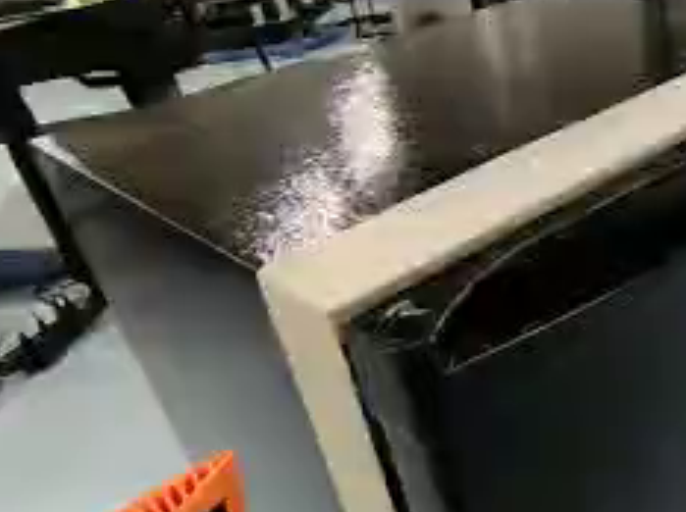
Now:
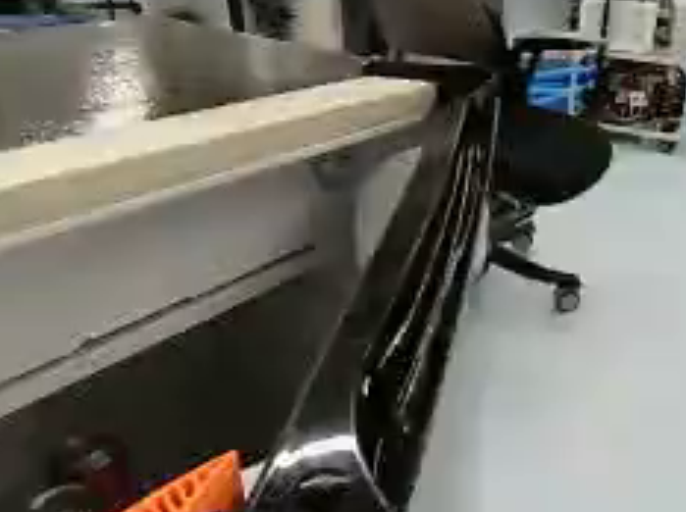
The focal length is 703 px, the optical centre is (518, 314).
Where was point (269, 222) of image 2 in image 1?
out of view
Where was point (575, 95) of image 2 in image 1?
out of view
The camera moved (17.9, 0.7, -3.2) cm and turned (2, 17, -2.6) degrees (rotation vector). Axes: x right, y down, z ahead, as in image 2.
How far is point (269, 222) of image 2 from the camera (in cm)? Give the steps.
Same point in image 1: out of view, so can't triangulate
Depth by eye ≈ 55.3 cm
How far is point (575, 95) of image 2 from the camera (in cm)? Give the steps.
Same point in image 1: out of view, so can't triangulate
Depth by eye ≈ 343.0 cm
